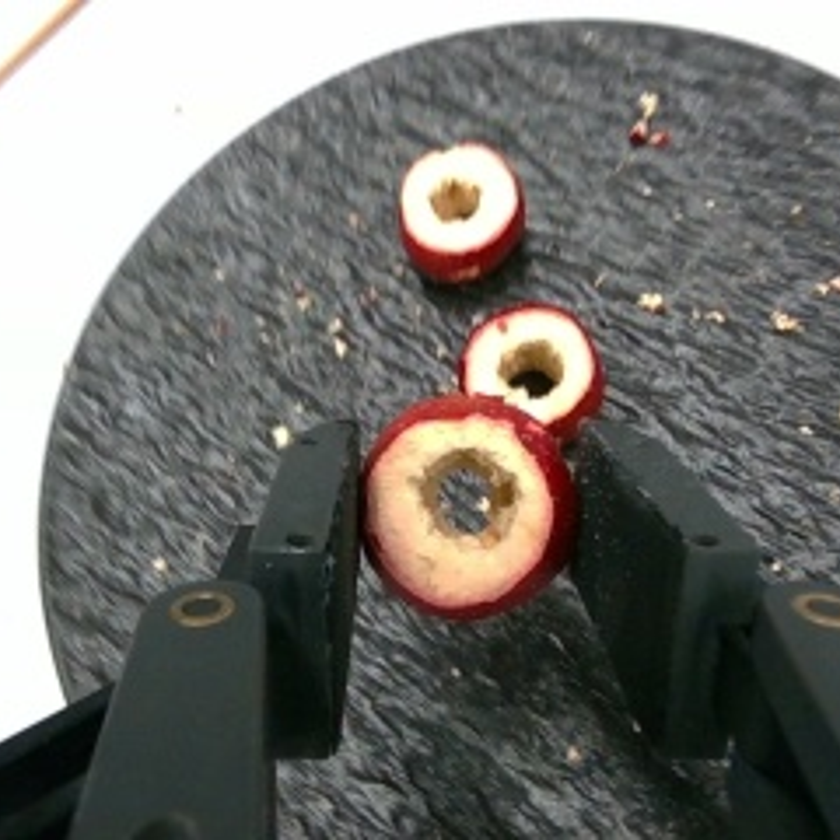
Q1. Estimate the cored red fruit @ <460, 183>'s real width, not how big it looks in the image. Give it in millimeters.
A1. 27 millimeters

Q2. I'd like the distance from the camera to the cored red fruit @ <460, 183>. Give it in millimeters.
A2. 170 millimeters

